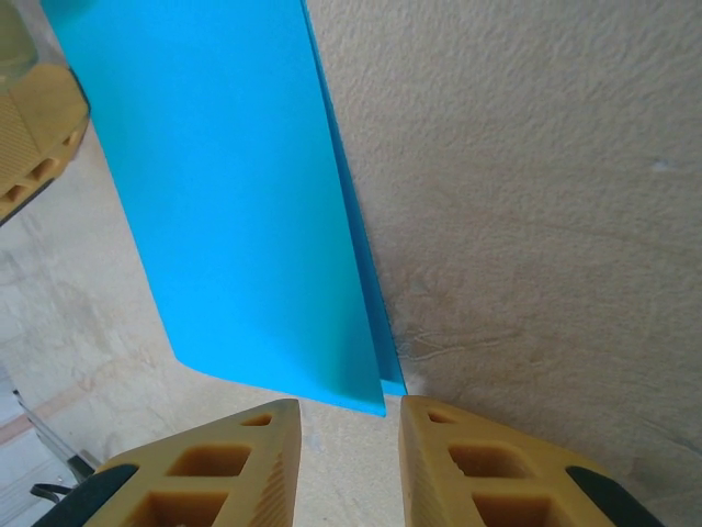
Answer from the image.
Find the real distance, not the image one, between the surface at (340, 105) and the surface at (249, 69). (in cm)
2.4 cm
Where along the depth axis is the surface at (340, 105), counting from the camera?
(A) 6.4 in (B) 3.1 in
B
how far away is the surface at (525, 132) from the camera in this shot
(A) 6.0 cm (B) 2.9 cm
A
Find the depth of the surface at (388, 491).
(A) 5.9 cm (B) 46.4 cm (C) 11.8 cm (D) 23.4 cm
C
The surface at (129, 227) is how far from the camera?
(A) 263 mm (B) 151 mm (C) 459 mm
B
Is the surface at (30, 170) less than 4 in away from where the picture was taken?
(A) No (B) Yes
A
